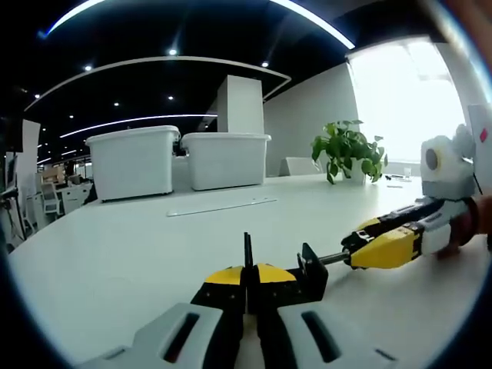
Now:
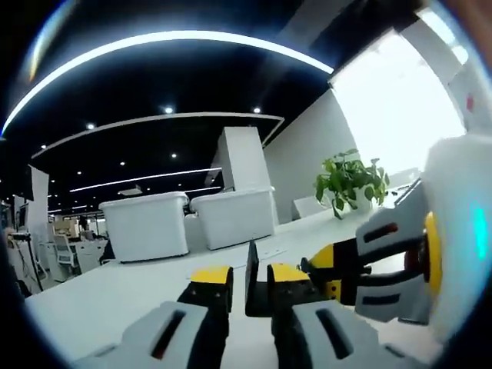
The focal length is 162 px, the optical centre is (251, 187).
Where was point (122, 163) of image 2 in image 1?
[116, 103]
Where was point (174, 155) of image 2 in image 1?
[170, 98]
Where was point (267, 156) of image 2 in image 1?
[267, 111]
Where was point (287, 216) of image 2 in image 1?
[275, 172]
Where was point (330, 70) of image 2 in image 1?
[351, 46]
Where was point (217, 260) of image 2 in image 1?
[202, 201]
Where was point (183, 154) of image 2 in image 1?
[180, 97]
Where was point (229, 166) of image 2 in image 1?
[226, 114]
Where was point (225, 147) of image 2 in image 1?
[225, 96]
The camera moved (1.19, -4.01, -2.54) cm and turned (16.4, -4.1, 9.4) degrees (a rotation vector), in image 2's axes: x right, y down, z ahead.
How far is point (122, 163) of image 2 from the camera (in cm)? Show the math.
In image 1: (116, 103)
Lens distortion: too large to triangulate
Estimated depth ~ 335.6 cm
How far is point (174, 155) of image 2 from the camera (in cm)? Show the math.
In image 1: (170, 98)
Lens distortion: too large to triangulate
Estimated depth ~ 392.7 cm
